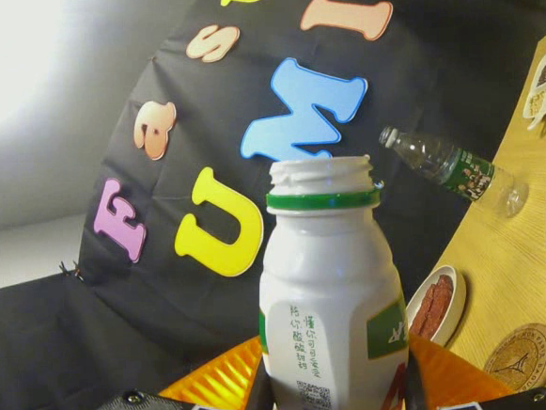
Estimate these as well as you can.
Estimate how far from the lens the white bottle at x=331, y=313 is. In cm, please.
8.3 cm
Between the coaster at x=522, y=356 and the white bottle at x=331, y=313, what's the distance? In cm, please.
21.4 cm
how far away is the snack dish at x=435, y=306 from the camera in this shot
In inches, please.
14.1 in
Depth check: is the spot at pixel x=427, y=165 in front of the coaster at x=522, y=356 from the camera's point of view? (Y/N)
N
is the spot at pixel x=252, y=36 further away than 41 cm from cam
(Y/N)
Y
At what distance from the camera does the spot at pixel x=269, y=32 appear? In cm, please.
77.4 cm
